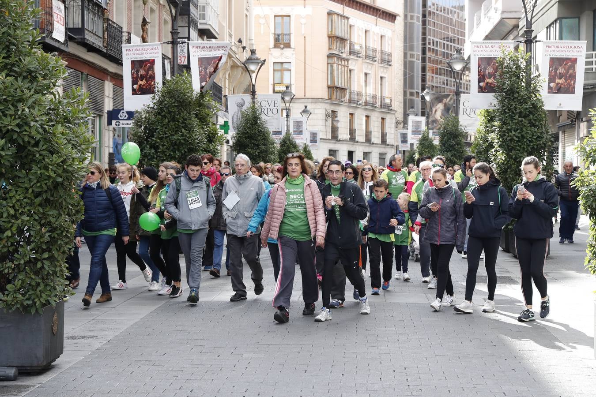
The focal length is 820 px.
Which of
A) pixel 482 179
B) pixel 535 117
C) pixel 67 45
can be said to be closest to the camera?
pixel 482 179

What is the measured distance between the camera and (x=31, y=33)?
656cm

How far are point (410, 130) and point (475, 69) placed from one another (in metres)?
27.1

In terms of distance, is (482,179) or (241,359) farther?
(482,179)

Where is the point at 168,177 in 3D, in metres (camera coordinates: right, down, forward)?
(-1.81, -0.29, 11.52)

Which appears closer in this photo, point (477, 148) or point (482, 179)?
point (482, 179)

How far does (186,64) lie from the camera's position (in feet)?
100

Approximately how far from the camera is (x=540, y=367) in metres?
6.88

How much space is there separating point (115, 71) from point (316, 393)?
21380mm

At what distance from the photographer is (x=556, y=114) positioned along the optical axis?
33219mm

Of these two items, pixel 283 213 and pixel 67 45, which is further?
pixel 67 45

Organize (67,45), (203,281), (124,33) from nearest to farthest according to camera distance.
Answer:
(203,281)
(67,45)
(124,33)

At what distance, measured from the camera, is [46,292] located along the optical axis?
655 centimetres

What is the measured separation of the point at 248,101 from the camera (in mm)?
31234

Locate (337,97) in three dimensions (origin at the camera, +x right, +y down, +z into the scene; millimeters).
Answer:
(3465, -8884, 72062)

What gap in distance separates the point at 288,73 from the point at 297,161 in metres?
63.0

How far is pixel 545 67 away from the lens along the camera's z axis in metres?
17.1

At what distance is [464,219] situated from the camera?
9.84 metres

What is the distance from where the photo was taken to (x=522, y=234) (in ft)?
29.8

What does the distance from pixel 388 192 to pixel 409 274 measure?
1.53 meters

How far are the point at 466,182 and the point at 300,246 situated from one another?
3.88 metres

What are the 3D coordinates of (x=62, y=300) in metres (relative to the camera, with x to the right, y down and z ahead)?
(-1.95, 0.85, 6.83)

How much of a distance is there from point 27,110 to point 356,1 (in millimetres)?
70965
